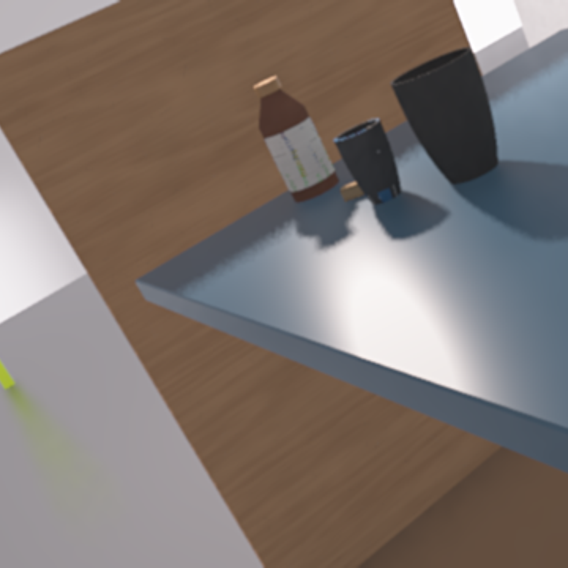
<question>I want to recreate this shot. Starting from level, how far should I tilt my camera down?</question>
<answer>Roughly 17°.</answer>
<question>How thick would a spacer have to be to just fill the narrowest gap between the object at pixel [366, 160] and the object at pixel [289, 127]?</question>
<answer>Roughly 13.0 centimeters.</answer>
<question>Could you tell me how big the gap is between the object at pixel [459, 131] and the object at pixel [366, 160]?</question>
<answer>Roughly 3.5 centimeters.</answer>
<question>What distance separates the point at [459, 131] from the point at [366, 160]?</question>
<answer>Roughly 10.6 centimeters.</answer>
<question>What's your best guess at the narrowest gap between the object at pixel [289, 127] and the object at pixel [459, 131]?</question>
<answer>Roughly 20.2 centimeters.</answer>
